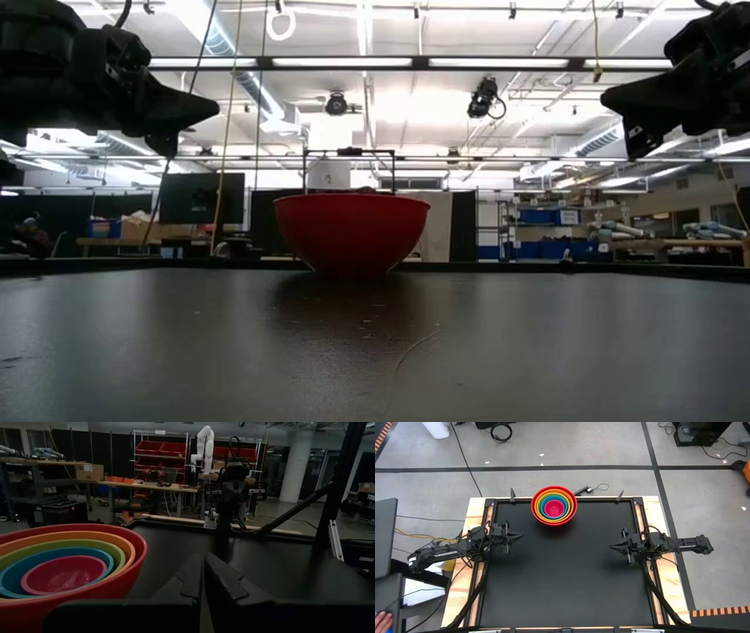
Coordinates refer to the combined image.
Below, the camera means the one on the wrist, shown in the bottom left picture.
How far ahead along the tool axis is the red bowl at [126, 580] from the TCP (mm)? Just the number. 141
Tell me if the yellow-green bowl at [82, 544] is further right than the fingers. No
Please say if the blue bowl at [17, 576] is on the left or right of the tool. left
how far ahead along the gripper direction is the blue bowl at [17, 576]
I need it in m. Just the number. 0.157
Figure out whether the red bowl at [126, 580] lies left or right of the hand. left
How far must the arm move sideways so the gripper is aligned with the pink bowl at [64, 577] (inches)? 9.2 to the left
